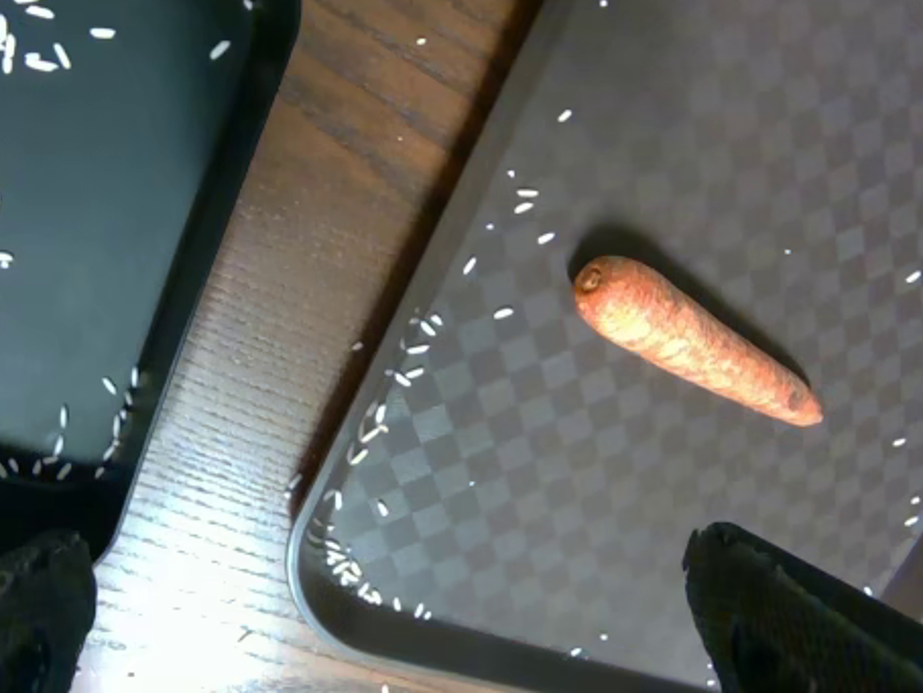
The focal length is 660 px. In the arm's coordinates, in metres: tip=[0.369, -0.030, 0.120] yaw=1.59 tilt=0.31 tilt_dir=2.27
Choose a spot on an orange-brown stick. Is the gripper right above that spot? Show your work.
Orange-brown stick: pixel (635, 307)
Where the gripper would land: (288, 331)
Gap right in the image ≈ 0.107 m
Gap up in the image ≈ 0.009 m
Image right, in the arm's axes = (cos(yaw), sin(yaw)) = (cos(1.59), sin(1.59)) = (-0.019, 1.000)
Image up, in the arm's axes = (-sin(yaw), cos(yaw)) = (-1.000, -0.019)
Move = gap right × image right + gap up × image up = 0.107 × (-0.019, 1.000) + 0.009 × (-1.000, -0.019) = (-0.011, 0.107) m
Goal = tip + move = (0.369, -0.030) + (-0.011, 0.107) = (0.358, 0.077) m
Distance to move = √((-0.011)² + 0.107²) = 0.108 m
Lined up (within 0.02 m)? 0.108 ≥ 0.02, so no
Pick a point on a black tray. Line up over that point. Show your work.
Black tray: pixel (106, 143)
Where the gripper would land: (288, 331)
Gap right in the image ≈ -0.050 m
Gap up in the image ≈ 0.059 m
Image right, in the arm's axes = (cos(yaw), sin(yaw)) = (cos(1.59), sin(1.59)) = (-0.019, 1.000)
Image up, in the arm's axes = (-sin(yaw), cos(yaw)) = (-1.000, -0.019)
Move = gap right × image right + gap up × image up = -0.050 × (-0.019, 1.000) + 0.059 × (-1.000, -0.019) = (-0.058, -0.051) m
Goal = tip + move = (0.369, -0.030) + (-0.058, -0.051) = (0.311, -0.081) m
Distance to move = √((-0.058)² + (-0.051)²) = 0.077 m
Lined up before the move (within 0.02 m)? 0.077 ≥ 0.02, so no
